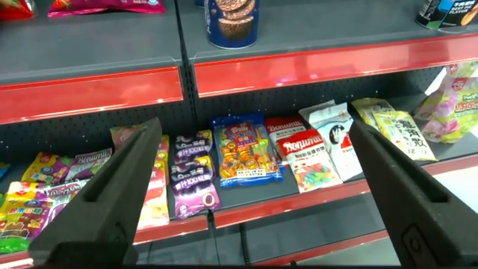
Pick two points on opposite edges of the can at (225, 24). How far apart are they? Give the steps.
Real span ≈ 6.1 cm
Edge pixels: (207, 24), (258, 24)
Apparent span = 258 - 207 = 51 px
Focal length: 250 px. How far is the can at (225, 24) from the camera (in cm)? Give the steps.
Depth = focal length * real span / apparent span = 250 * 6.1 / 51 = 29.9 cm
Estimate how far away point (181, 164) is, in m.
0.69
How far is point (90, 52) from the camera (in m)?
0.30
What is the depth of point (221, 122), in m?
0.75
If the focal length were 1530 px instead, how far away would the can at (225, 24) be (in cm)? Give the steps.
Depth = focal length * real span / apparent span = 1530 * 6.1 / 51 = 183.0 cm
